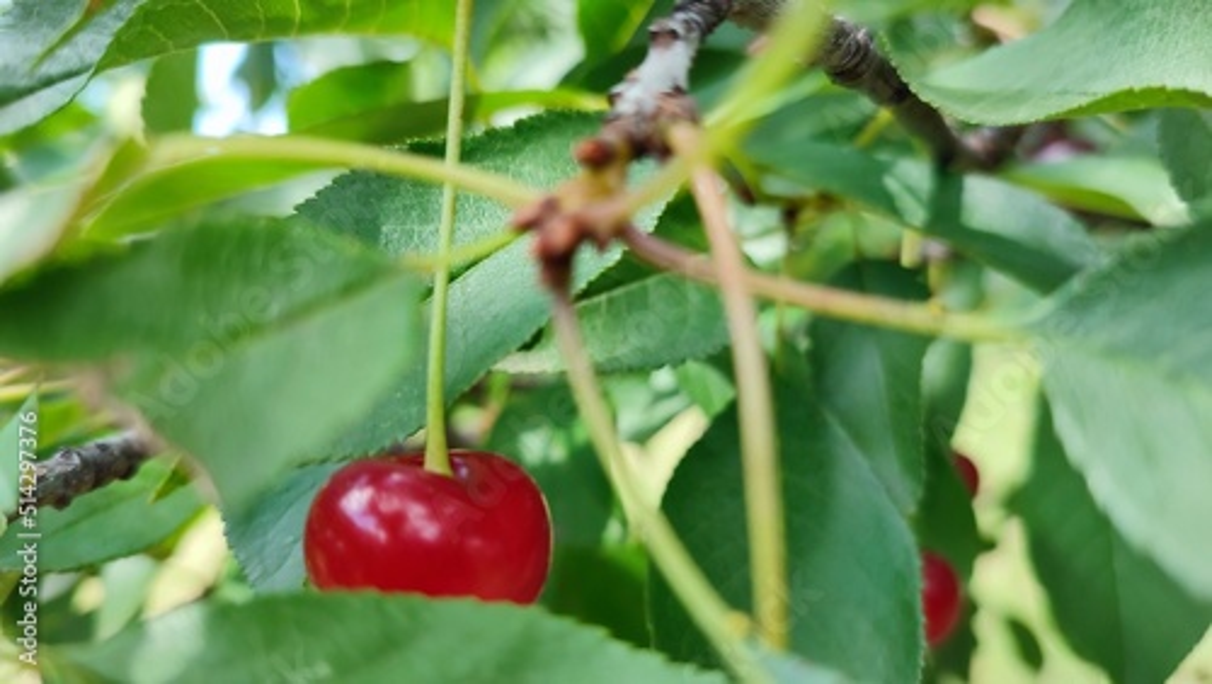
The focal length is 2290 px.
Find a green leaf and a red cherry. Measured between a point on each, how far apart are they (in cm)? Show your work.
Green leaf: pixel (473, 309), depth ≈ 21.0 cm
Red cherry: pixel (430, 529), depth ≈ 19.4 cm
Offset across the image ≈ 1.9 cm
Depth offset = 21.0 - 19.4 = 1.6 cm
Straight-line distance = √(offset across the image² + depth offset²) = √(1.9² + 1.6²) = 2.5 cm
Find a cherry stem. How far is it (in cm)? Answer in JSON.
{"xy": [747, 403], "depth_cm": 15.9}
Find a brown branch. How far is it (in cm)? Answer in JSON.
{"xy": [902, 103], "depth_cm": 25.2}
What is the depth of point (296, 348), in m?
0.166
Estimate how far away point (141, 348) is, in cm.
16.7
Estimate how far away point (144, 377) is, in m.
0.165
